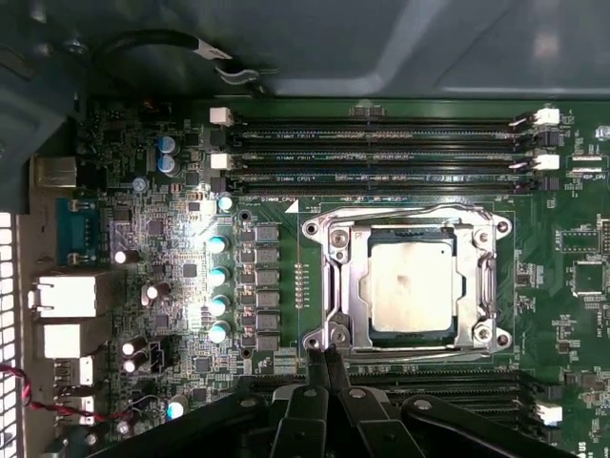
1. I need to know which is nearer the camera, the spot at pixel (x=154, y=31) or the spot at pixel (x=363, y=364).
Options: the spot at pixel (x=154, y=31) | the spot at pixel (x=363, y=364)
the spot at pixel (x=154, y=31)
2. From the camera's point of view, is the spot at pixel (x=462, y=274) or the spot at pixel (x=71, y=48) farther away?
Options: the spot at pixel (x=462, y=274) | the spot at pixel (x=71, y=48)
the spot at pixel (x=462, y=274)
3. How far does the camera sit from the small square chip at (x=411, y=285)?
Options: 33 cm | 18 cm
18 cm
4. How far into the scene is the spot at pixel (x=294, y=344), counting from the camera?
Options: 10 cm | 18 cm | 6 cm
18 cm
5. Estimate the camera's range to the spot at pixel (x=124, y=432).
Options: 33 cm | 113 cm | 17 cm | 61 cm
17 cm
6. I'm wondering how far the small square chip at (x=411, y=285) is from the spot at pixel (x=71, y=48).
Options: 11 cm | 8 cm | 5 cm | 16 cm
16 cm
